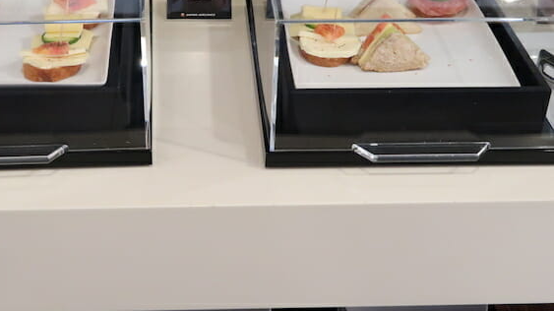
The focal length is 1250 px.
A straight line from the cheese slice seen at [55, 60] to the mini sandwich seen at [390, 51] would be 0.47 m long.
The distance of point [462, 55] from point [169, 226] is about 0.49 m.
As far as I can tell, the cheese slice seen at [55, 60] is 1.77 m from the camera.
The distance from the camera to the mini sandwich seen at [390, 51] is 1.76 m.
The distance of point [451, 52] from point [135, 209] is about 0.51 m.
Seen from the camera, point [462, 55] lies at a depth of 1.82 m.
